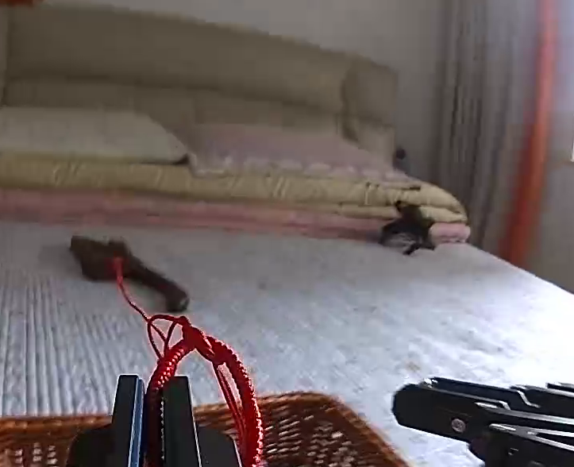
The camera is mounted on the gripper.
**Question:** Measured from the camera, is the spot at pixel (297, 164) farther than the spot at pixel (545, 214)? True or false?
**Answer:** false

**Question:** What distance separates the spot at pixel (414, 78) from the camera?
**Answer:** about 2.29 metres

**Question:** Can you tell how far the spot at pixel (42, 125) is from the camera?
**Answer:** about 1.07 metres

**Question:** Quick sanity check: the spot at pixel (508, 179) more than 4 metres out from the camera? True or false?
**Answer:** false

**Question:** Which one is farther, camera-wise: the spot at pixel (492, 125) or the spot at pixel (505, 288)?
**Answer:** the spot at pixel (492, 125)

